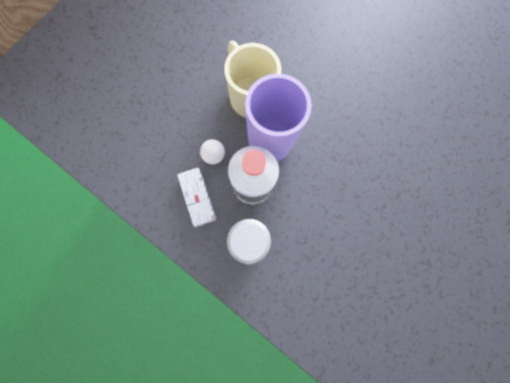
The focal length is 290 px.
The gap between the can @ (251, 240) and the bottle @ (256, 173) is 0.03 m.
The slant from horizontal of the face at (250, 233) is 0 degrees.
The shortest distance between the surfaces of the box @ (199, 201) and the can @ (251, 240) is 0.04 m.
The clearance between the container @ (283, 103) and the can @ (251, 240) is 0.11 m.
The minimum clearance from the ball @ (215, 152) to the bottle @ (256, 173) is 0.03 m.
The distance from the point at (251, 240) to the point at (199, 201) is 0.15 m.
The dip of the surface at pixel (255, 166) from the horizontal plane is 0 degrees.
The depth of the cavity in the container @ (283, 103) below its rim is 0.14 m.
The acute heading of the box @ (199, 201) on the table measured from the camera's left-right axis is 71 degrees.
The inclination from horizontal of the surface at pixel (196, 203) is 0 degrees.
